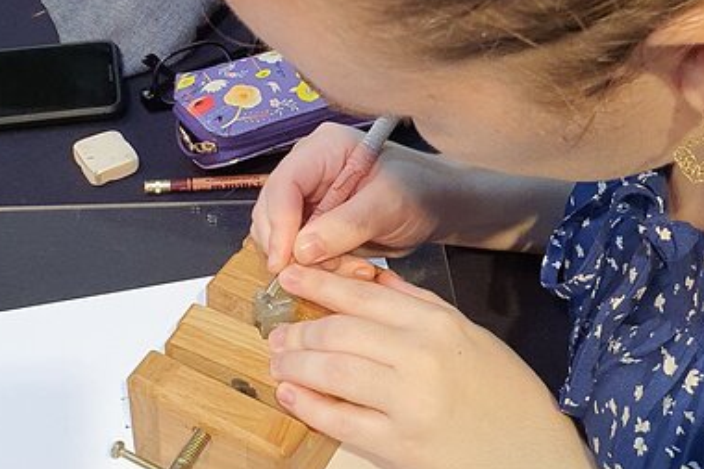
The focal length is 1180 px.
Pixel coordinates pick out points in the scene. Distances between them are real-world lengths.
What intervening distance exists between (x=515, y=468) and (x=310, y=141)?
0.81ft

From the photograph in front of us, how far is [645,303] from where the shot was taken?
637mm

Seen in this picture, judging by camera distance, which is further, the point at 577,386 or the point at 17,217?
the point at 17,217

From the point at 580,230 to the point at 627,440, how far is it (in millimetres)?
151

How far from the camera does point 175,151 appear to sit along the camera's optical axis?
2.65 feet

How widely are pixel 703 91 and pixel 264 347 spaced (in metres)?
0.26

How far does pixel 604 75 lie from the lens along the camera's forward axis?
447mm

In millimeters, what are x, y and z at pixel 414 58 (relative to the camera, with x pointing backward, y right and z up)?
(-443, 23, 65)

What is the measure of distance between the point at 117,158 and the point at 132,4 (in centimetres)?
15

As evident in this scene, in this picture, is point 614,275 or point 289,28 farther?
point 614,275

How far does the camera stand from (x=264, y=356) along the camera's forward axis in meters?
0.60

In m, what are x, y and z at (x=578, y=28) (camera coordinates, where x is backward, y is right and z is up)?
(-0.41, 0.08, 0.07)

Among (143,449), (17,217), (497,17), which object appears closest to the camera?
(497,17)

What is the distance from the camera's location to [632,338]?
2.04 feet

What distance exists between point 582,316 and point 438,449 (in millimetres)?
147

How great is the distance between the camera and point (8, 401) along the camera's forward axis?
2.16 feet

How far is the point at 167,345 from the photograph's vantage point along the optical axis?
0.61 meters

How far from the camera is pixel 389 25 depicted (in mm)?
427

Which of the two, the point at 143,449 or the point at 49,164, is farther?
the point at 49,164

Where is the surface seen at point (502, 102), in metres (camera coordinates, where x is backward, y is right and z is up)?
(-0.47, 0.06, 0.05)

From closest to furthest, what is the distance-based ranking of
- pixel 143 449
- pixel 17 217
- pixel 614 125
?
pixel 614 125 < pixel 143 449 < pixel 17 217

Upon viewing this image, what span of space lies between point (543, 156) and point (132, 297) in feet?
1.01

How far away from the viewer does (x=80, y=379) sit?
0.67 m
